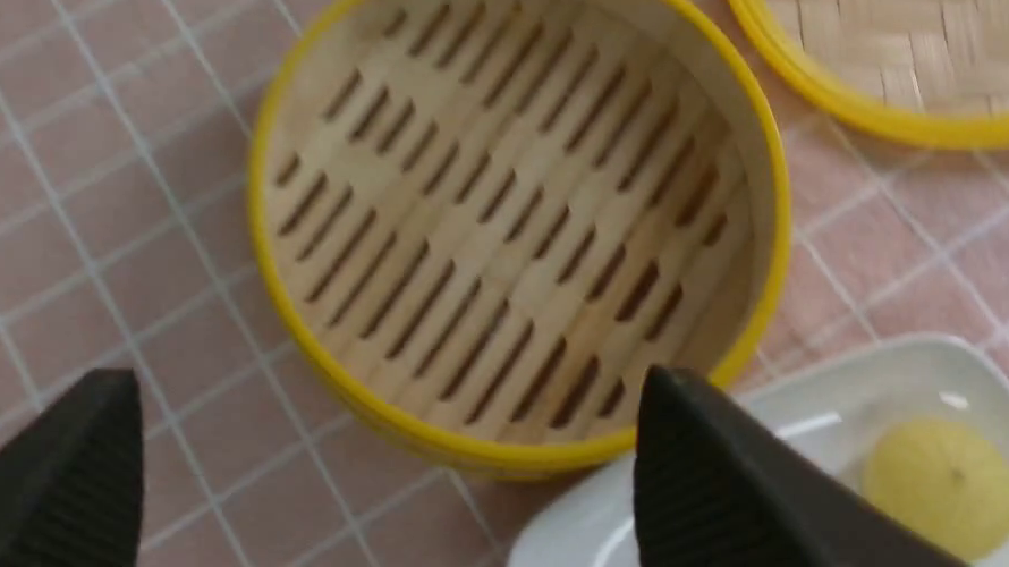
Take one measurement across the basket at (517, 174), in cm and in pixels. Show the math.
True span ≈ 21.9 cm
Edges: (300, 345), (737, 55)
Span in the image = √((737 − 300)² + (345 − 55)²) = 524 px
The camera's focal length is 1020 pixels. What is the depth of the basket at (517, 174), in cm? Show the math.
Distance = focal length × true span ÷ span in the image = 1020 × 21.9 ÷ 524 = 42.6 cm
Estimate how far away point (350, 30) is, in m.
0.471
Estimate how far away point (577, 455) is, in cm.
38.5
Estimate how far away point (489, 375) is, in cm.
43.1
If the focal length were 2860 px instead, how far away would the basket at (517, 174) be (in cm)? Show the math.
Distance = focal length × true span ÷ span in the image = 2860 × 21.9 ÷ 524 = 119.5 cm
